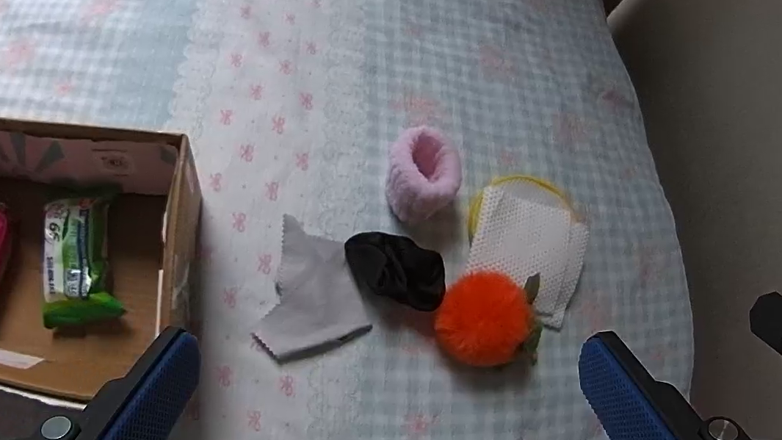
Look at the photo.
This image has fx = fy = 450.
In reality, the pink fluffy cuff is 56 millimetres wide.
The camera's distance to the cardboard box comes out to 267 millimetres.
Of the orange fluffy toy and the pink fluffy cuff, the camera is farther from the pink fluffy cuff.
